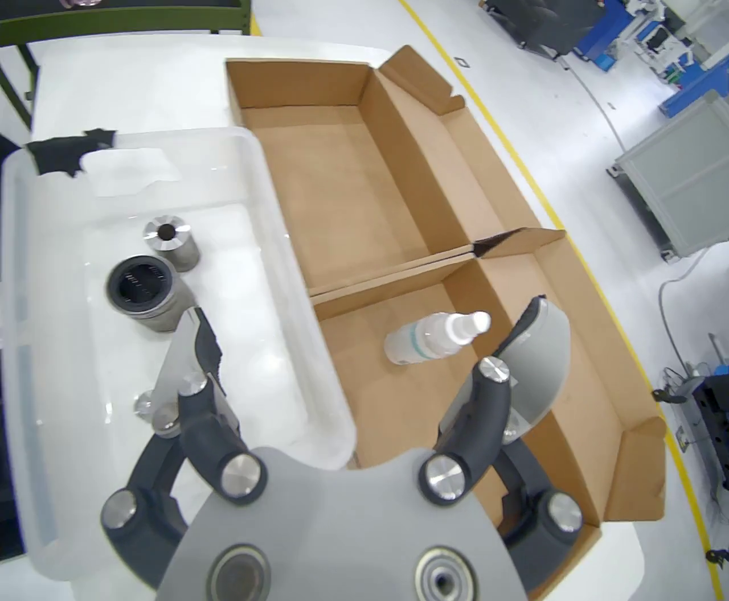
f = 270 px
1. Next: depth of the spray bottle near (427, 342) minus depth of the spot at pixel (416, 529). A rough figure will do.
Subtracting the depth of the spot at pixel (416, 529) from that of the spray bottle near (427, 342) gives 19cm.
2. which one closer to camera, the spot at pixel (592, 188) or the slotted cylinder near (172, 242)?
Of the two, the spot at pixel (592, 188) and the slotted cylinder near (172, 242), the one nearest the camera is the slotted cylinder near (172, 242).
3. Who's farther from the camera here, the spot at pixel (118, 381) or the spot at pixel (421, 84)?
Between the spot at pixel (118, 381) and the spot at pixel (421, 84), the greater distance from the camera belongs to the spot at pixel (421, 84).
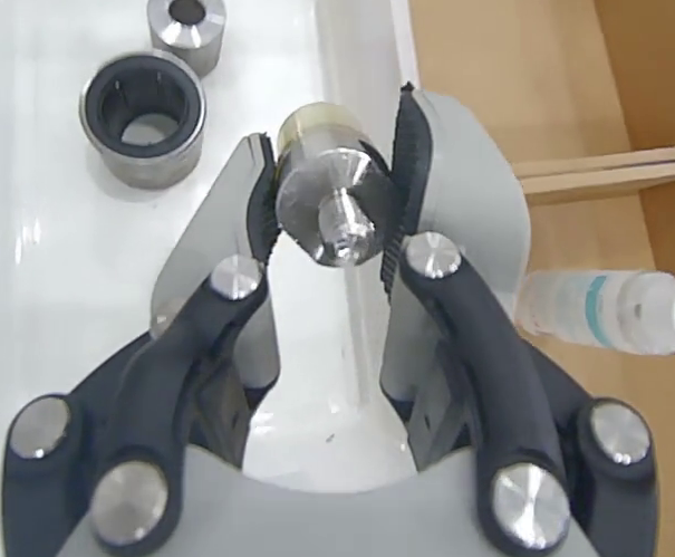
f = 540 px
4. Next: depth of the spot at pixel (96, 178) minus depth of the small silver bushing near (189, 15). A rough figure will do.
Subtracting the depth of the small silver bushing near (189, 15) from that of the spot at pixel (96, 178) gives 4cm.
5. which one closer to camera, the white spray bottle near (628, 310) or the spot at pixel (585, 237)?
Of the two, the white spray bottle near (628, 310) and the spot at pixel (585, 237), the one nearest the camera is the white spray bottle near (628, 310).
6. Who's farther from the camera here, the spot at pixel (504, 459) or the spot at pixel (252, 0)?
Between the spot at pixel (504, 459) and the spot at pixel (252, 0), the greater distance from the camera belongs to the spot at pixel (252, 0).
